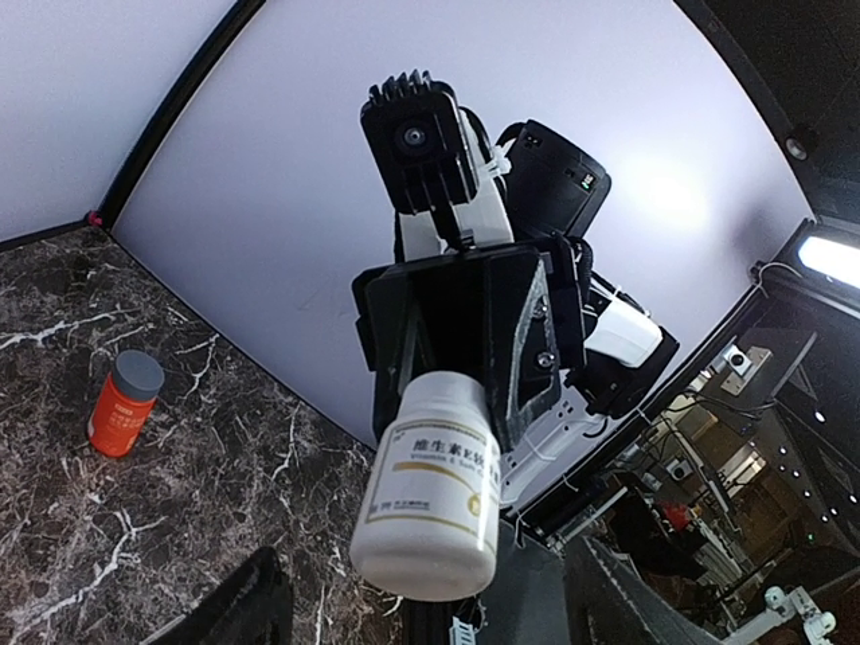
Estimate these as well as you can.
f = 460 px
Q: Which direction, left or right as seen in the image, should the white vitamin bottle seen at [425, 536] be nudged to get it closer to the grey cap seen at [139, 375]?
A: left
Q: Were the two exactly the same model, which would appear bigger in this gripper's view, the grey cap seen at [139, 375] or the white vitamin bottle seen at [425, 536]?
A: the white vitamin bottle
Q: With one ping from a sonar on the camera, would it pick up the echo off the grey cap seen at [139, 375] after the one off the white vitamin bottle seen at [425, 536]?
A: yes
Q: If this photo were cut into a left photo and a right photo, which one, right or left, would the grey cap seen at [139, 375] mostly fit into?
A: left
